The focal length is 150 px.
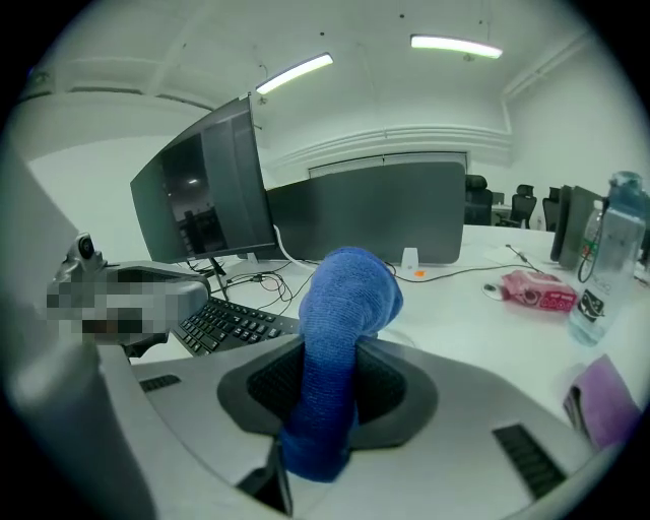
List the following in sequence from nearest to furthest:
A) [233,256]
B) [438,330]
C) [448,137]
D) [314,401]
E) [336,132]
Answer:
[314,401]
[438,330]
[233,256]
[448,137]
[336,132]

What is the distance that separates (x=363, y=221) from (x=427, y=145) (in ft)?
10.92

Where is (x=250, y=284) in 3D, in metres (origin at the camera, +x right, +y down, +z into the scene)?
(-0.218, 0.070, 0.398)

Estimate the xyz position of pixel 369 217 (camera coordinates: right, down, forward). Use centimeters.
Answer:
(9.9, -10.2, 35.7)

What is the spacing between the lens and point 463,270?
0.31 m

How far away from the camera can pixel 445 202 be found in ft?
0.90

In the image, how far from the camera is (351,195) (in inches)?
13.73

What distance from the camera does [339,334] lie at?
0.08m

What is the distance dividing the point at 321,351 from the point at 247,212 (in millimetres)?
335

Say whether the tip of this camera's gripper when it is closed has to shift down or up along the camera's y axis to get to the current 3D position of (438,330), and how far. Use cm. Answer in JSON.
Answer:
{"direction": "down", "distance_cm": 5.2}

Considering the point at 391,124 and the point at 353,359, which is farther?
the point at 391,124

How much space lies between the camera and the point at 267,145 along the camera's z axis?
315.5 cm

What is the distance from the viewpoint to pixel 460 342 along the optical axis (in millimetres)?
156

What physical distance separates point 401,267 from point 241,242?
15.90 inches

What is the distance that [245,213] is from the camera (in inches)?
12.45

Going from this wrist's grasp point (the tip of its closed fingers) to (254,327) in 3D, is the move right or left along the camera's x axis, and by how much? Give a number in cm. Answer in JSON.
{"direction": "left", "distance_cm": 10.7}

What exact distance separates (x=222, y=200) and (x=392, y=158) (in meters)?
3.40

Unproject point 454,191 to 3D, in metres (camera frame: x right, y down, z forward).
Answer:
(0.269, -0.146, 0.257)

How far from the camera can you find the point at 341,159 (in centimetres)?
298.1

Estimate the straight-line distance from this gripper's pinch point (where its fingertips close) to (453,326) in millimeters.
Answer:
218

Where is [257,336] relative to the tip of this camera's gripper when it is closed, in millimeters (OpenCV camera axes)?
(-94, 57, 88)

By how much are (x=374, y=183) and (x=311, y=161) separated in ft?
11.63

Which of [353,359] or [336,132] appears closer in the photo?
[353,359]

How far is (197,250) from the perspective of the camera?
1.237 feet

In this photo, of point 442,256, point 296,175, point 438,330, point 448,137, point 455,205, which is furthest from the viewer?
point 296,175

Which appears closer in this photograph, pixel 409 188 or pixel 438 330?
pixel 438 330

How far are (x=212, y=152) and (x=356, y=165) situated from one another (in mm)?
3351
